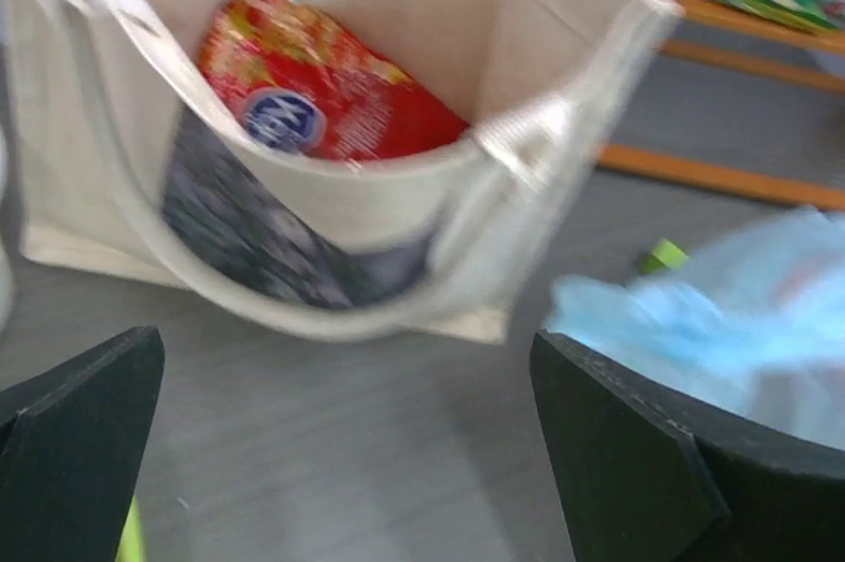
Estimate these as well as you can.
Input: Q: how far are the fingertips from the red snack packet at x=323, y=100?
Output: About 36.3 cm.
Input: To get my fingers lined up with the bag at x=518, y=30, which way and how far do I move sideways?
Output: 8.2 cm to the right.
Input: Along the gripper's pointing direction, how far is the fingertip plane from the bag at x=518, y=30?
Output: About 20.1 cm.
